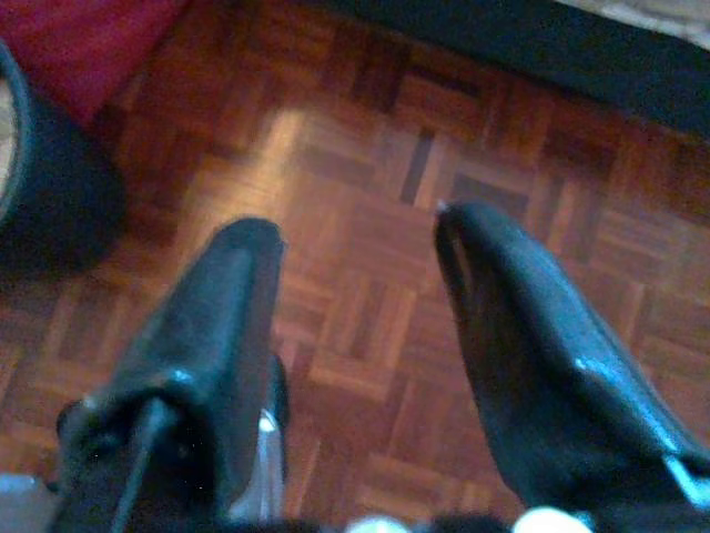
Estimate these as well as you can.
I'd like the distance from the camera to the point at (75, 301). (in cm)
=> 63.6
Report the depth value at the point at (341, 351). (in cm)
=> 66.7
quick check: the point at (359, 121) or the point at (40, 30) closer to cam?
=> point at (40, 30)
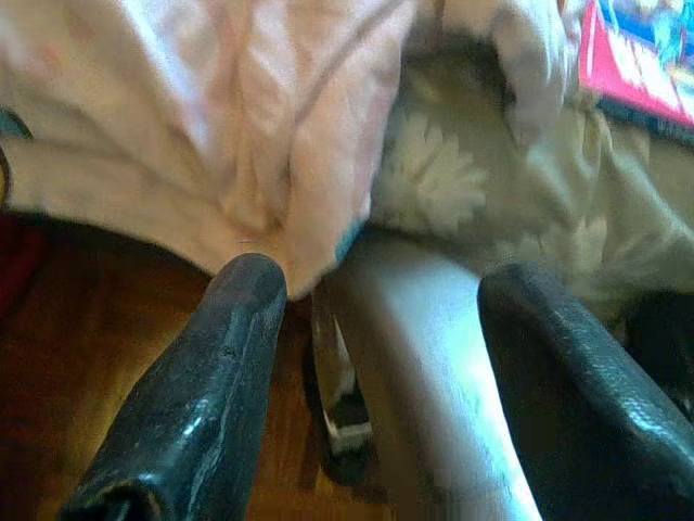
I'd like the distance from the camera to the point at (164, 403). (in cm)
=> 5.8
Report the depth value at the point at (547, 174). (in cm)
=> 26.4
quick check: the point at (328, 490) or the point at (326, 49) closer to cam?
=> point at (326, 49)
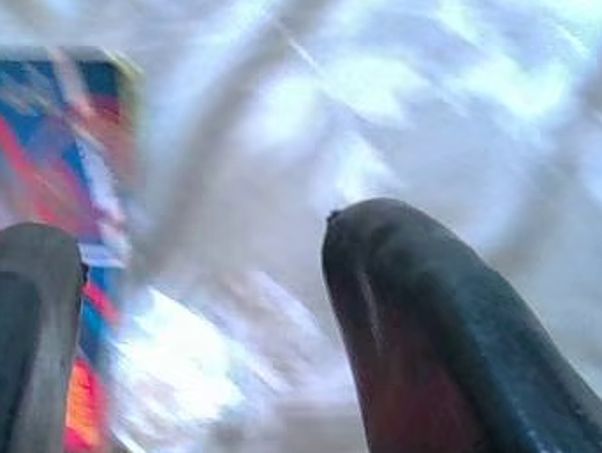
I'd like the distance from the camera to the point at (111, 284). (in cm)
=> 26.5
Report the depth value at the point at (64, 205). (in cm)
=> 26.3
quick check: the point at (483, 194) or the point at (411, 214) closer to cam?
=> point at (411, 214)
